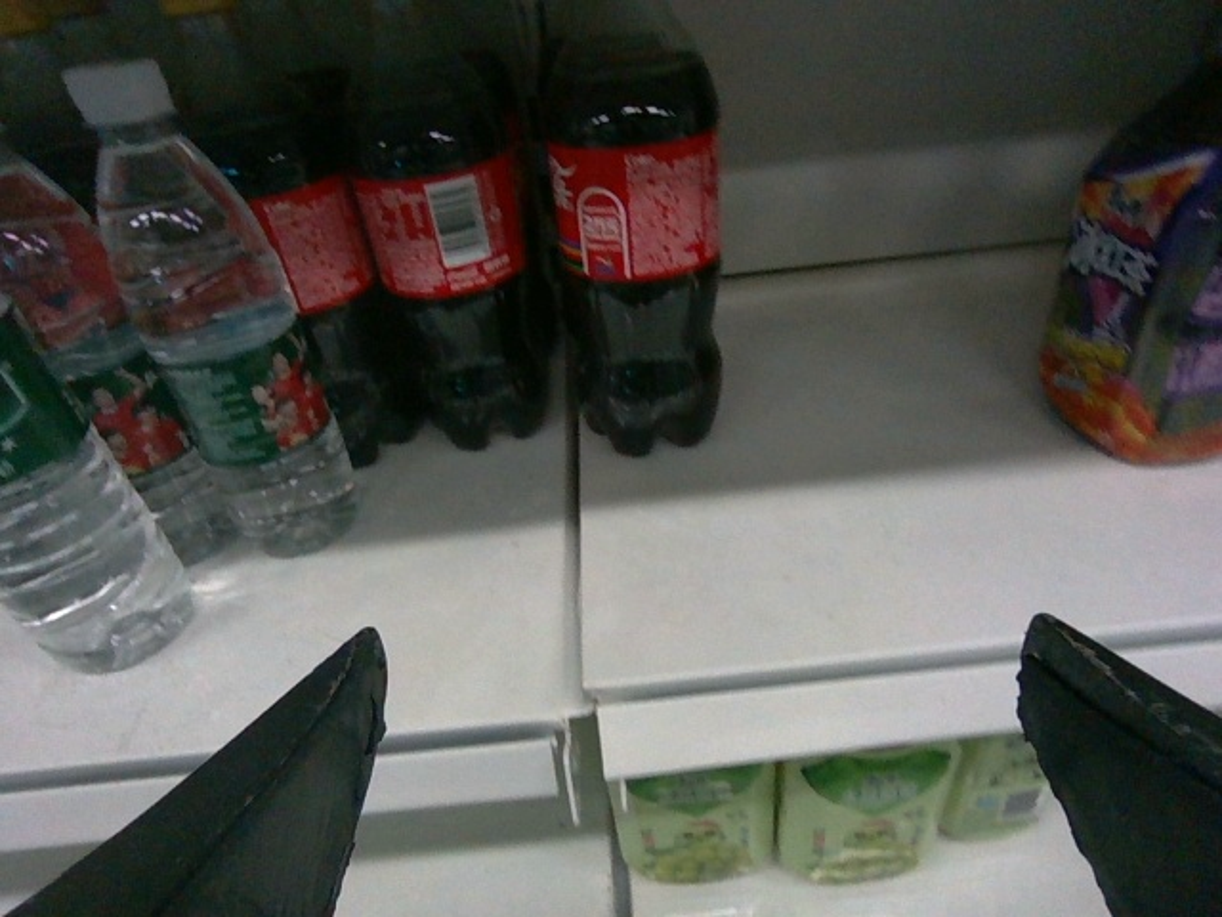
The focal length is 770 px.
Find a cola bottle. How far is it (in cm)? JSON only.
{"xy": [631, 106], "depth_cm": 31.7}
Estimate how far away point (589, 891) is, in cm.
47.5
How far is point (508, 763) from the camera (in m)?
0.305
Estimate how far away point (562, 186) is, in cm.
34.0
